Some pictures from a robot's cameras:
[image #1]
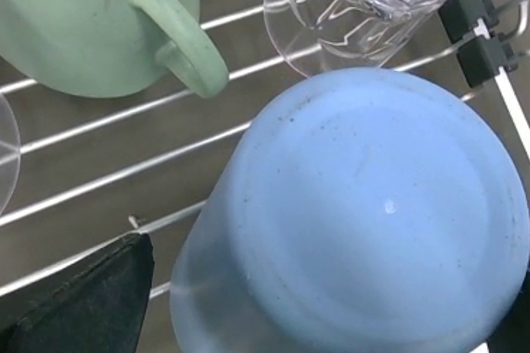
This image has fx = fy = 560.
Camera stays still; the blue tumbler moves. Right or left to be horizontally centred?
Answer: left
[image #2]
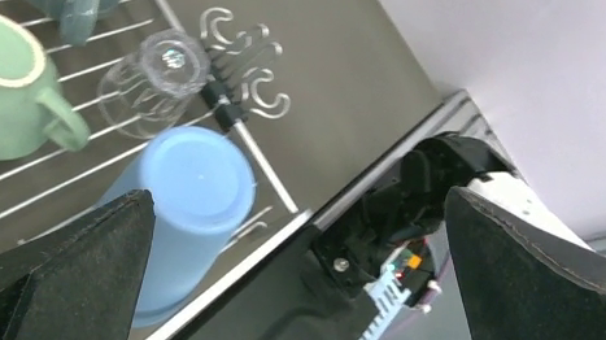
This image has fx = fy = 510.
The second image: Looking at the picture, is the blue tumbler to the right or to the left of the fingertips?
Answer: left
